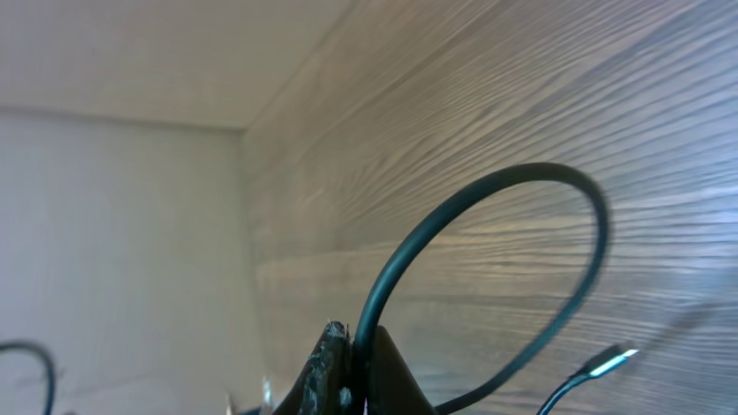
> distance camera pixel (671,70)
The camera is 0.258 metres from pixel (671,70).
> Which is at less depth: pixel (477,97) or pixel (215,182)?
Should be pixel (477,97).
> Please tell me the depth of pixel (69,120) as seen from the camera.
It's 0.898 metres away.
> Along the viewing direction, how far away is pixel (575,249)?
0.319 metres, roughly.
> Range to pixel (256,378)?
Estimated at 1.041 metres.
